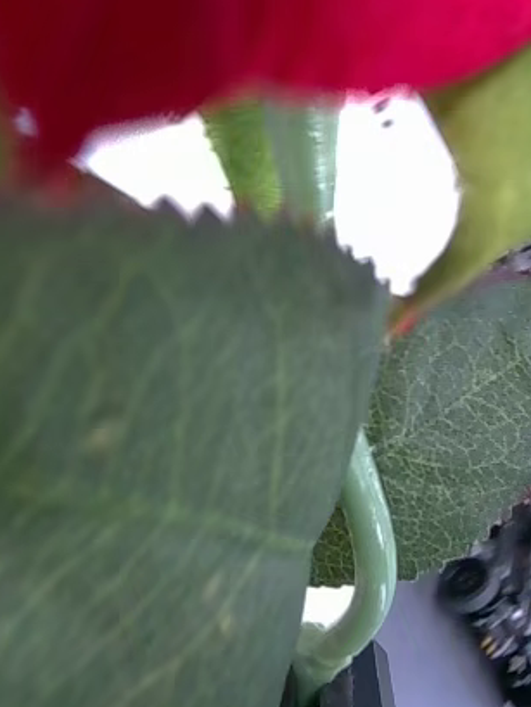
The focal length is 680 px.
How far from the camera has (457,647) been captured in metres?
2.21

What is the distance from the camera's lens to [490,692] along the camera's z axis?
7.522 ft

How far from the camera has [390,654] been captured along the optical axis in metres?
1.93

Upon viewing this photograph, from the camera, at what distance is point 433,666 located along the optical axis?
208.0 cm

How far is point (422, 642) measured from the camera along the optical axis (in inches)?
81.87

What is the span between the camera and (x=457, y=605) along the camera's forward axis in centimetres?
215.5

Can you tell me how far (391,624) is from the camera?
1980 mm

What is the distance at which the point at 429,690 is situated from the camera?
202.9 cm

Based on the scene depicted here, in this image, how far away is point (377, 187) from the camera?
34.88 inches
